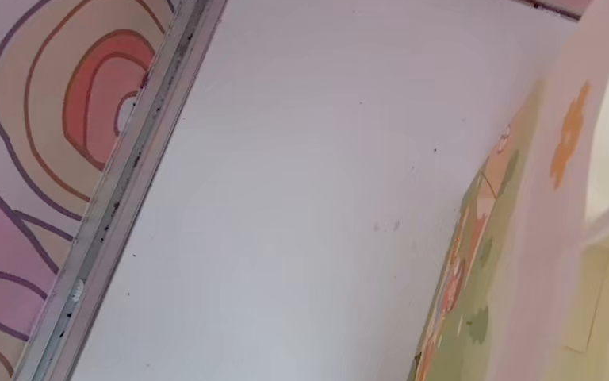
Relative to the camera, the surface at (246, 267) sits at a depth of 0.385 metres.
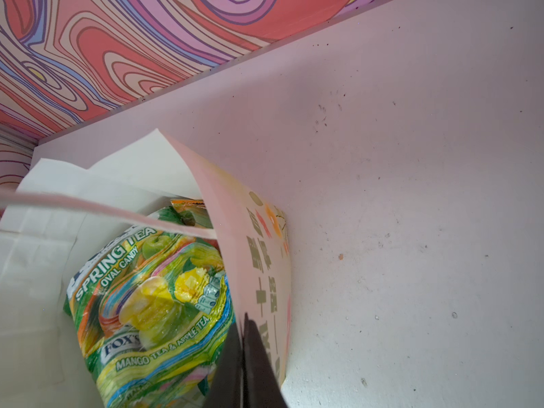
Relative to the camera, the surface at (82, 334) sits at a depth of 0.139 metres.
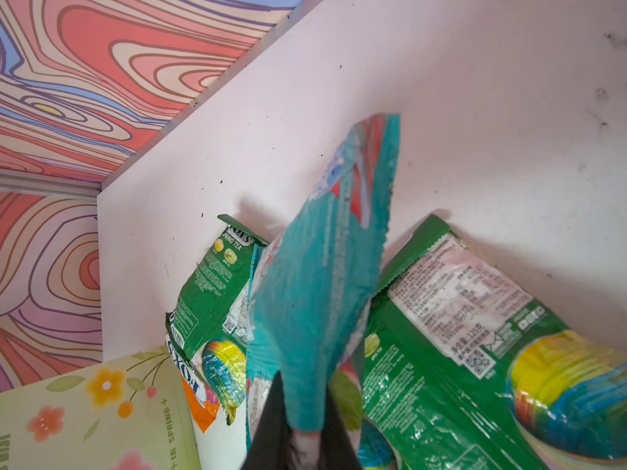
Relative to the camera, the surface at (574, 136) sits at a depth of 0.164 metres.
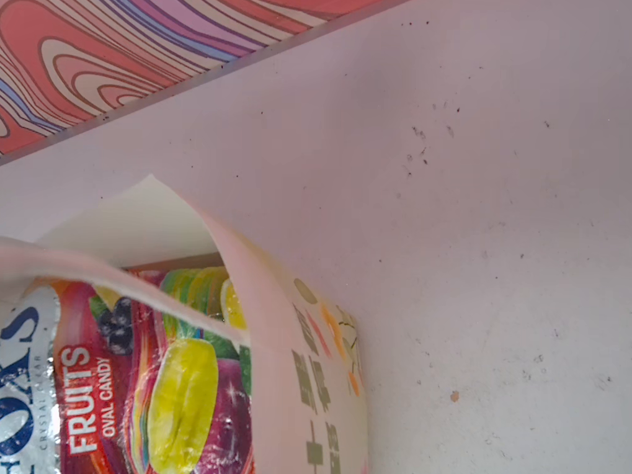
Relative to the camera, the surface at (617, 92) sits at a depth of 0.388 metres.
